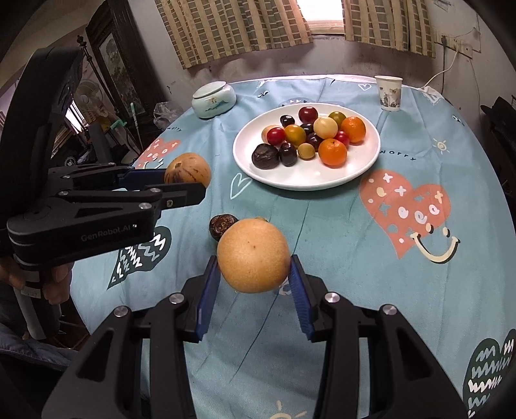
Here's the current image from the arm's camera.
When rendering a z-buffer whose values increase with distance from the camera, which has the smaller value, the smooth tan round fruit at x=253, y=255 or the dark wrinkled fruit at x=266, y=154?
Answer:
The smooth tan round fruit.
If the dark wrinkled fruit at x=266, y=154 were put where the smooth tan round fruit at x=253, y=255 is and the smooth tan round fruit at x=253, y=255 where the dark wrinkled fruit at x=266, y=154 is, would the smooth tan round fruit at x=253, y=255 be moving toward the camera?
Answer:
No.
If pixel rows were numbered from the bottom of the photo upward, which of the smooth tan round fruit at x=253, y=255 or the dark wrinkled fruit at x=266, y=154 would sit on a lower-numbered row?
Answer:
The smooth tan round fruit.
